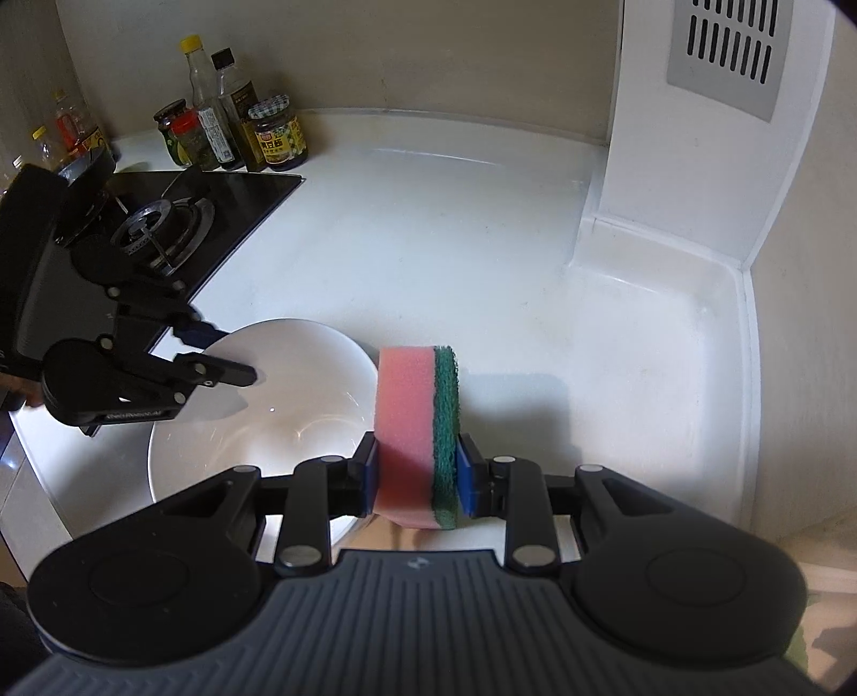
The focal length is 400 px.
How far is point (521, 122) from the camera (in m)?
0.396
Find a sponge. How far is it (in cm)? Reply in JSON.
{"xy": [418, 380], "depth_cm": 15.2}
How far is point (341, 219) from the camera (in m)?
0.416
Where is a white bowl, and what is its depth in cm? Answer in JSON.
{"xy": [310, 405], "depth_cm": 27.4}
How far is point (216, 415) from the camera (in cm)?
25.1
